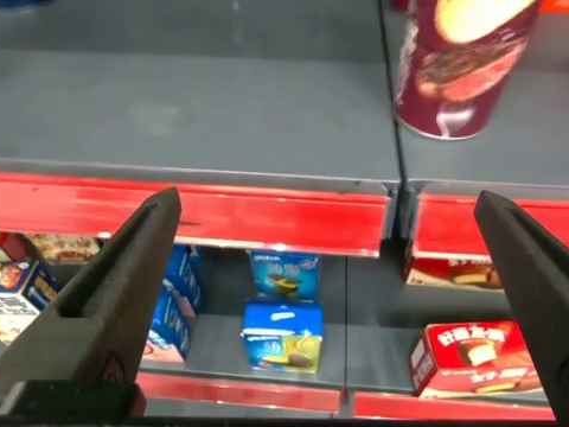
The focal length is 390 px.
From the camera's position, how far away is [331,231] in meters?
0.234

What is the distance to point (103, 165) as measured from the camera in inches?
9.70

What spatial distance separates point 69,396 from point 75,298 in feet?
0.083

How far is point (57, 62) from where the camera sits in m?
0.330

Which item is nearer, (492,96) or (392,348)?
(492,96)

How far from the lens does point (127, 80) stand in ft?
1.007

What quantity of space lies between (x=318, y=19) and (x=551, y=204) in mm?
260

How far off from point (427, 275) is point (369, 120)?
41.5 centimetres

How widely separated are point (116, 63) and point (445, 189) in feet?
0.909

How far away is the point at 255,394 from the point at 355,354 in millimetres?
150

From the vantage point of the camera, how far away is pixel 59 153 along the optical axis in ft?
0.836

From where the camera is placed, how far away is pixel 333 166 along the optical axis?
0.765ft

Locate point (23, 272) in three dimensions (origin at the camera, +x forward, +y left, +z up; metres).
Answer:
(0.505, 0.332, -0.075)

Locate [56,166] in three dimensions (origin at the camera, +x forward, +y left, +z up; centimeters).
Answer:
(24.9, 14.3, 3.0)

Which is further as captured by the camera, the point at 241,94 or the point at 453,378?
the point at 453,378

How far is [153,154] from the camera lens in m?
0.250

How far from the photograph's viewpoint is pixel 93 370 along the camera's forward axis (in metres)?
0.071

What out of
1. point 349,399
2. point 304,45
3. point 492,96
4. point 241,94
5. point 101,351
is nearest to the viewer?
point 101,351

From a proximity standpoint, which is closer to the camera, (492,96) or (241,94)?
(492,96)

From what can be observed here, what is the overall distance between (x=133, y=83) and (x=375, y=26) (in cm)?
21.6

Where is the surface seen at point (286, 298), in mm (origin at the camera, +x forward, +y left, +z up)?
(596, -3, -130)

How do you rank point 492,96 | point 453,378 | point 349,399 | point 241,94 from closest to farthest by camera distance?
point 492,96 → point 241,94 → point 453,378 → point 349,399

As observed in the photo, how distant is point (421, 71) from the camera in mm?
221
